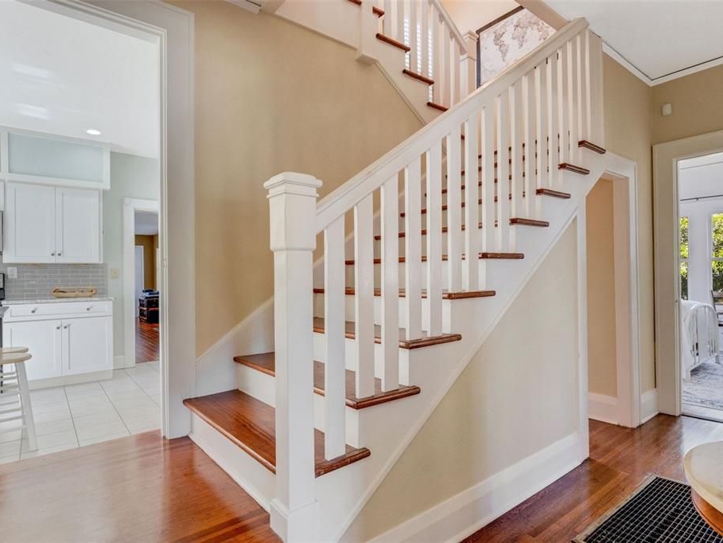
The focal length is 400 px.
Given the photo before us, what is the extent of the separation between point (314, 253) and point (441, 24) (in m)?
2.40

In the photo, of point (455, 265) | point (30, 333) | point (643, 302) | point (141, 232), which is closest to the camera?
point (455, 265)

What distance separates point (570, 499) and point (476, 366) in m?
0.93

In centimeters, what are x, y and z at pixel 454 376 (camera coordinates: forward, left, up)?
(176, -41, -46)

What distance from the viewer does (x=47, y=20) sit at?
8.58ft

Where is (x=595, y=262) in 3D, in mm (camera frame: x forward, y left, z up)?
(3254, -1907, 75)

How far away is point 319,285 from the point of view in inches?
108

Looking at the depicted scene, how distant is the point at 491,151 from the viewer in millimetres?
1932

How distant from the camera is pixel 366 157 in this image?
2947 mm

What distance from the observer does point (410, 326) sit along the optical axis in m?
1.63

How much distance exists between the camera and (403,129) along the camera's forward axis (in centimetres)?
317

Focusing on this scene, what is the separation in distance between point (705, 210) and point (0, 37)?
8988 mm

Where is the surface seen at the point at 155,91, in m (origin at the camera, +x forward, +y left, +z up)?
(3.61, 1.84, 1.60)

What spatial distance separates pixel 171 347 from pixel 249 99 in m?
1.53

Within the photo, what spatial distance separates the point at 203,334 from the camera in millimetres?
2282

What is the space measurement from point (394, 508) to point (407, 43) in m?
3.43

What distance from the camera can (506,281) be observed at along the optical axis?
202 cm

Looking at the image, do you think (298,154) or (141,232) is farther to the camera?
(141,232)

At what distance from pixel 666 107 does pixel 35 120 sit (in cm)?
587

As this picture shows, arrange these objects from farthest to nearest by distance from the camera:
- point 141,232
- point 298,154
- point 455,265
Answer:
point 141,232 > point 298,154 > point 455,265

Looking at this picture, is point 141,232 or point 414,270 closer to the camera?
point 414,270

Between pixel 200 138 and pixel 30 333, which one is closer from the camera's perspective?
pixel 200 138

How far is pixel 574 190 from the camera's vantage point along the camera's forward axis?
2481mm
